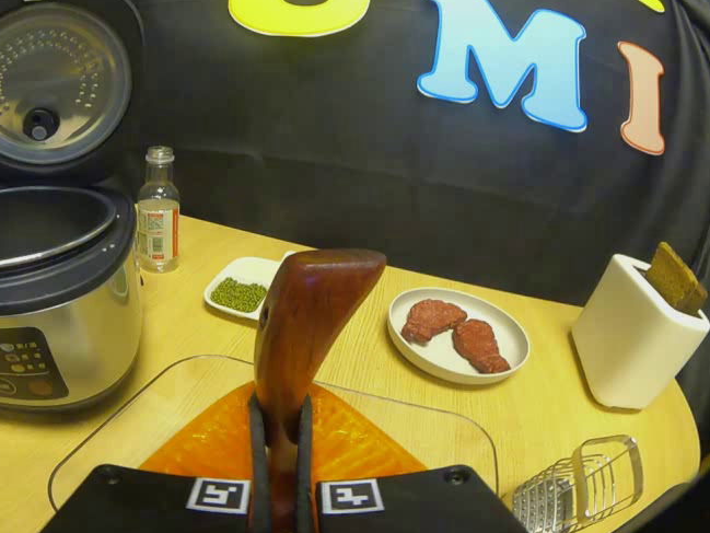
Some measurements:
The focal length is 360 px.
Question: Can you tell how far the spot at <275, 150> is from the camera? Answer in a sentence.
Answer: The distance from the camera to the spot at <275, 150> is 64 centimetres.

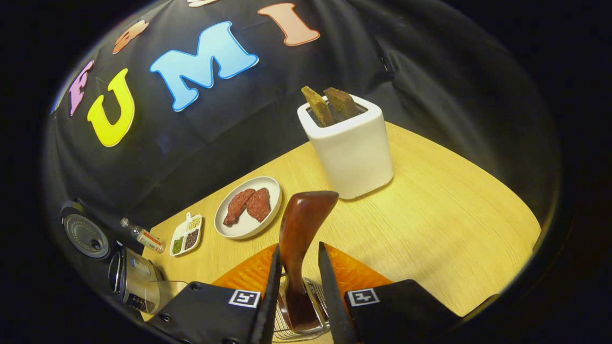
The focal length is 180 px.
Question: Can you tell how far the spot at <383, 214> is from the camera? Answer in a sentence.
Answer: The distance from the camera to the spot at <383, 214> is 26 centimetres.

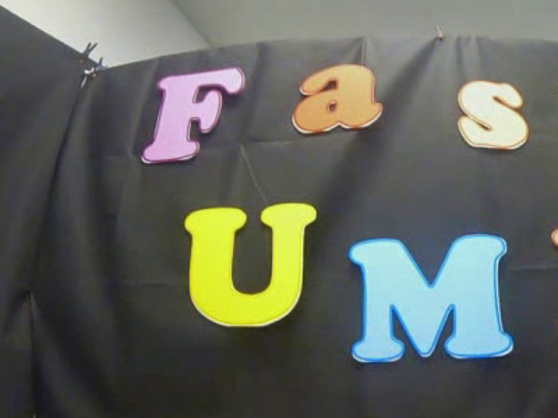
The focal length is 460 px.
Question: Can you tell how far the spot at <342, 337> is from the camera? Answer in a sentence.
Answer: The distance from the camera to the spot at <342, 337> is 97 centimetres.

